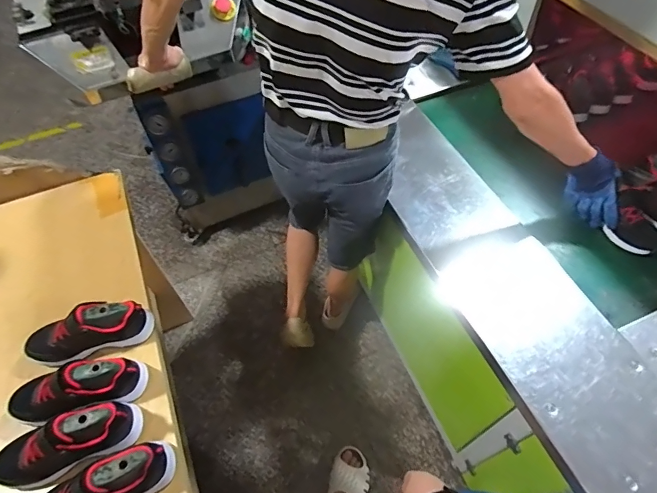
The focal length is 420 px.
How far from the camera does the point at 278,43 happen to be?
0.684m

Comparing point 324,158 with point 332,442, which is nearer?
point 324,158

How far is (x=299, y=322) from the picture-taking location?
129.4cm

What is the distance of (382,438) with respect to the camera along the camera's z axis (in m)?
1.398

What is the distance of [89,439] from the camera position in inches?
24.69

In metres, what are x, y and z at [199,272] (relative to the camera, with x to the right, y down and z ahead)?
(-0.534, 0.108, 1.749)

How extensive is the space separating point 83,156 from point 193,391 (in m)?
1.452

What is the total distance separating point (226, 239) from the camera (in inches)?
73.98

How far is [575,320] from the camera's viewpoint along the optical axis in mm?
853

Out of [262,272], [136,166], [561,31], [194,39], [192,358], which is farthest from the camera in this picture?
[136,166]

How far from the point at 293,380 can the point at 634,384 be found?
38.81 inches

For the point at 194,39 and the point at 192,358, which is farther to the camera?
the point at 192,358

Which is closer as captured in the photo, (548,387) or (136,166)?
(548,387)

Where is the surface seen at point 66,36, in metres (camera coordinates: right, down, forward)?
(-0.599, -0.479, 0.971)

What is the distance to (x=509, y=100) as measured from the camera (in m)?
0.751

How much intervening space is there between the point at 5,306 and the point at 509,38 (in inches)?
42.42

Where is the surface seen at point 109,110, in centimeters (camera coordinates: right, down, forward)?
(-127.7, -79.2, 247.4)

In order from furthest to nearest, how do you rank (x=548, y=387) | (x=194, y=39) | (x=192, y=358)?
(x=192, y=358) > (x=194, y=39) > (x=548, y=387)

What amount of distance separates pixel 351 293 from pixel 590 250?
82.3 cm

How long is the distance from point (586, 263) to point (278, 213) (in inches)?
51.69

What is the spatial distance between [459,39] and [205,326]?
1.333 meters

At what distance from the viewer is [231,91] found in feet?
4.556

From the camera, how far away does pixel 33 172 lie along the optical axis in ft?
3.235
